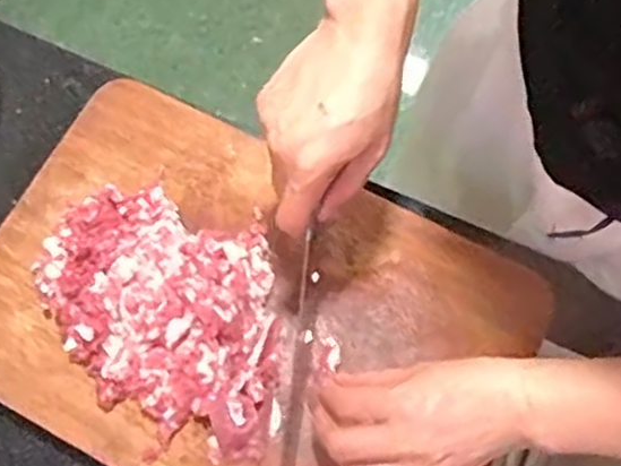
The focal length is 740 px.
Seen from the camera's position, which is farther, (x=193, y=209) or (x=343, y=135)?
(x=193, y=209)

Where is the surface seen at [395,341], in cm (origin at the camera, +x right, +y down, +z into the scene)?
(6.1, 7.8, 54.2)

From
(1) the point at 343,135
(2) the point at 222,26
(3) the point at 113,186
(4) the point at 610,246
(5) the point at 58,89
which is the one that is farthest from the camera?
(2) the point at 222,26

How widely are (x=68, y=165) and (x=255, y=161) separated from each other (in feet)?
0.478

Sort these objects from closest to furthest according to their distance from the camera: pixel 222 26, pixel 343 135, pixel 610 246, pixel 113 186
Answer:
pixel 343 135 < pixel 610 246 < pixel 113 186 < pixel 222 26

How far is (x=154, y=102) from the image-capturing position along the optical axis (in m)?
0.604

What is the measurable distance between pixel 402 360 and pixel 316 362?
0.201 ft

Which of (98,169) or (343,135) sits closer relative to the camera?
(343,135)

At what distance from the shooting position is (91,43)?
149.6 cm

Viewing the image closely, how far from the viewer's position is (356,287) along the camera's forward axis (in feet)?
1.825

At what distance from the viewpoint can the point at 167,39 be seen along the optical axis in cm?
152.8

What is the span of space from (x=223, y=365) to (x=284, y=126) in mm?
173

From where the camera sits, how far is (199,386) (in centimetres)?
49.9

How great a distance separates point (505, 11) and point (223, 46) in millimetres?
1068

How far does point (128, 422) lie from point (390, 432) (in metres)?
0.185

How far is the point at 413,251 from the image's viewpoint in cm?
56.7

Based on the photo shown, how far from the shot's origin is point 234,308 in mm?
513

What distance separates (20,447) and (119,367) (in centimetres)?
10.4

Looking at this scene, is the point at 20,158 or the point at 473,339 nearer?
the point at 473,339

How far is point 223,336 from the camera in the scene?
0.507 meters

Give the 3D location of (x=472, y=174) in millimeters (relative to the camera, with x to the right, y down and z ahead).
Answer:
(146, -53, 687)

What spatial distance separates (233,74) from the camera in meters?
1.497

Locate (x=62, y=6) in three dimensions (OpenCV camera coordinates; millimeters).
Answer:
(-515, -472, 1519)
